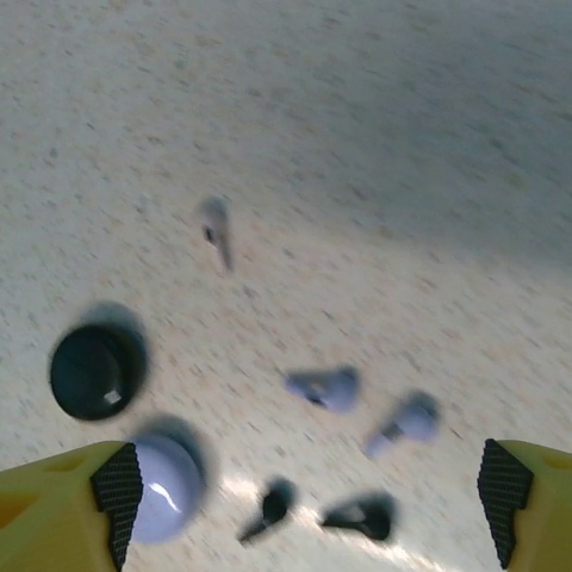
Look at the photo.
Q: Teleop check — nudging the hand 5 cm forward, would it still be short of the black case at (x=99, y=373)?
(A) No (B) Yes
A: (B)
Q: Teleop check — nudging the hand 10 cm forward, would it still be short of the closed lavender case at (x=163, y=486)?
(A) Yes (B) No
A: (B)
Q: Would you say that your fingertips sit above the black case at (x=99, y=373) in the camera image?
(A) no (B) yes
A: (A)
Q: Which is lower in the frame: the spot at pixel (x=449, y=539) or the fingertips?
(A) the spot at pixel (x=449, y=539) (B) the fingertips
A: (A)
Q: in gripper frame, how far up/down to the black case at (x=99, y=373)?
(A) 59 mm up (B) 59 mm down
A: (B)
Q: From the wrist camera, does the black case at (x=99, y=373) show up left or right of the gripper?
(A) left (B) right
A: (A)
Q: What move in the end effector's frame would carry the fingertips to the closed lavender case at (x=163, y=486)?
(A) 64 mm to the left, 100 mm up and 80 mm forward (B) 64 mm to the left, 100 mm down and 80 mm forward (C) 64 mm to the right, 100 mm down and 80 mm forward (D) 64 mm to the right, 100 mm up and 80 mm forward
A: (B)
